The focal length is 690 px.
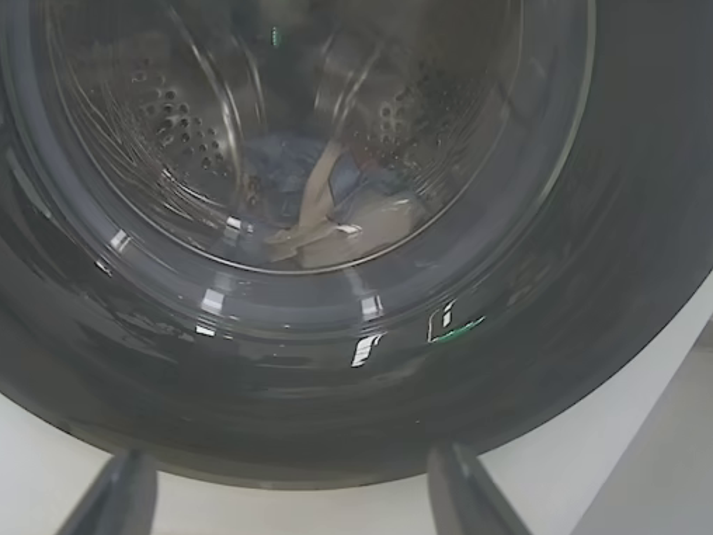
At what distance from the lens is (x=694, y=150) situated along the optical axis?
0.347 meters

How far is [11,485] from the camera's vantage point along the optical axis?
44.7cm

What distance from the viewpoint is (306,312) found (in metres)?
0.426

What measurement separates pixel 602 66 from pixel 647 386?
0.727ft

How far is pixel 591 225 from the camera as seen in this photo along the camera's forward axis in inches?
14.55

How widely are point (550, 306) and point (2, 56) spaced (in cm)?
30.7

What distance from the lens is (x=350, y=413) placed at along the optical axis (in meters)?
0.401

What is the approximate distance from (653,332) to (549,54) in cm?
15.9

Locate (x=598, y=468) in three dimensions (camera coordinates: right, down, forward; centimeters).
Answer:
(17.5, 14.6, 49.4)

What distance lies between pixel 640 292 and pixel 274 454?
22.5 centimetres

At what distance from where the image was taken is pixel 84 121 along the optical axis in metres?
0.367

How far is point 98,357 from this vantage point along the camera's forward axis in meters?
0.371

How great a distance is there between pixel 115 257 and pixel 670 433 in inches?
35.64

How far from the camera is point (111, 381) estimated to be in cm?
37.6

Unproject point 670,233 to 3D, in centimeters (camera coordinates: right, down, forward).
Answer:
(16.0, -1.6, 36.4)

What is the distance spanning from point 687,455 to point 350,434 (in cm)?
76.1

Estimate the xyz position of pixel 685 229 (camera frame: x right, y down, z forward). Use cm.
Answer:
(16.7, -1.8, 36.2)

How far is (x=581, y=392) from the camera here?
403mm
